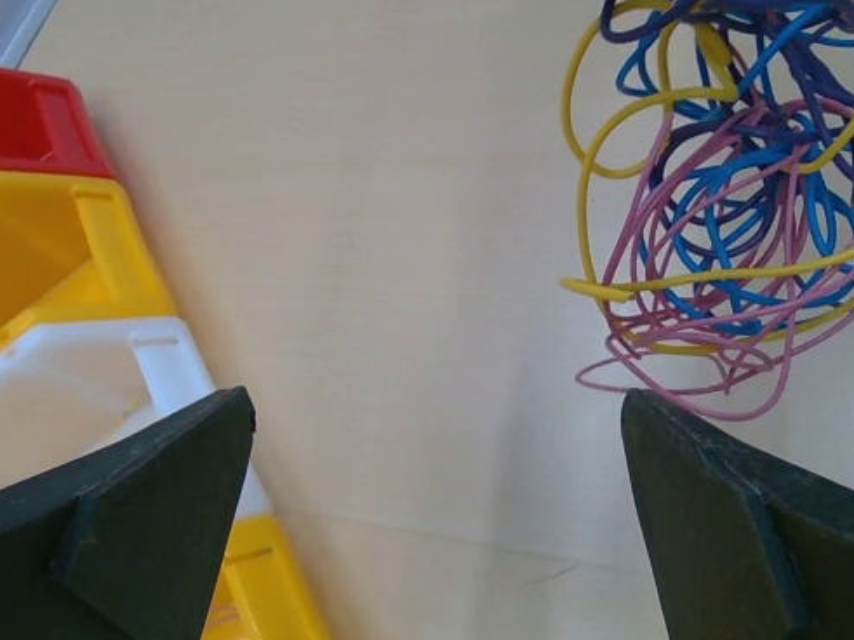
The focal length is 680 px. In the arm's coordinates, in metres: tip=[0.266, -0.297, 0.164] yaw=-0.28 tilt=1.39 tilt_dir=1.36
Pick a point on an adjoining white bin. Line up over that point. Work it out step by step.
Adjoining white bin: pixel (68, 388)
Where the gripper would land: (568, 532)
Error right in the image: about -0.226 m
Error up in the image: about 0.071 m
Image right, in the arm's axes = (cos(yaw), sin(yaw)) = (cos(-0.28), sin(-0.28)) = (0.961, -0.276)
Image up, in the arm's axes = (-sin(yaw), cos(yaw)) = (0.276, 0.961)
Move = error right * image right + error up * image up = -0.226 * (0.961, -0.276) + 0.071 * (0.276, 0.961) = (-0.198, 0.131) m
Target = tip + move = (0.266, -0.297) + (-0.198, 0.131) = (0.068, -0.166) m
Distance to move = sqrt((-0.198)^2 + 0.131^2) = 0.237 m
Lined up already (within 0.02 m)? 0.237 >= 0.02, so no
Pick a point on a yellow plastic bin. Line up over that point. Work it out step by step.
Yellow plastic bin: pixel (30, 249)
Where the gripper would land: (568, 532)
Error right in the image: about -0.295 m
Error up in the image: about 0.170 m
Image right, in the arm's axes = (cos(yaw), sin(yaw)) = (cos(-0.28), sin(-0.28)) = (0.961, -0.276)
Image up, in the arm's axes = (-sin(yaw), cos(yaw)) = (0.276, 0.961)
Move = error right * image right + error up * image up = -0.295 * (0.961, -0.276) + 0.170 * (0.276, 0.961) = (-0.237, 0.245) m
Target = tip + move = (0.266, -0.297) + (-0.237, 0.245) = (0.029, -0.052) m
Distance to move = sqrt((-0.237)^2 + 0.245^2) = 0.341 m
Lined up already (within 0.02 m)? 0.341 >= 0.02, so no
